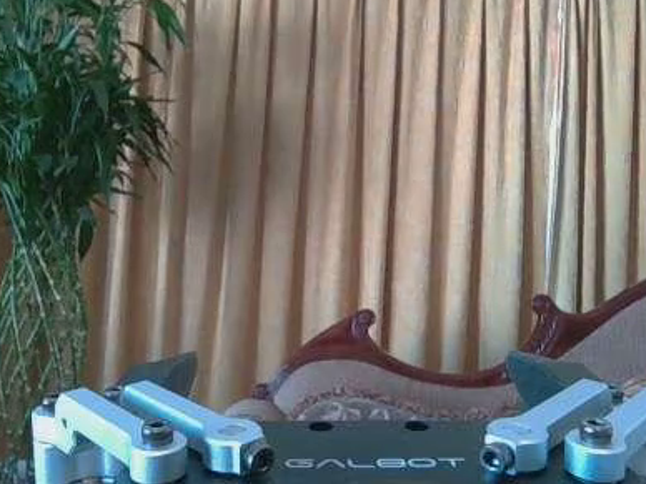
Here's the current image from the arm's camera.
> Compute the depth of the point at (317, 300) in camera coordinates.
Roughly 8.8 ft from the viewpoint.
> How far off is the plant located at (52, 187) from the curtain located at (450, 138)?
I'd say 5.0 ft.
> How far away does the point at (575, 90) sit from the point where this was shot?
About 8.6 ft from the camera.
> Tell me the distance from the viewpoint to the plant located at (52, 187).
The plant located at (52, 187) sits about 6.6 ft away.
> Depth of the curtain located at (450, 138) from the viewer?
Close to 8.7 ft.
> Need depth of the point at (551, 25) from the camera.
Estimated at 8.7 ft.
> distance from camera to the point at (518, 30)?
Around 8.7 ft.
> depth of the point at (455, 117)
Looks like 8.7 ft.
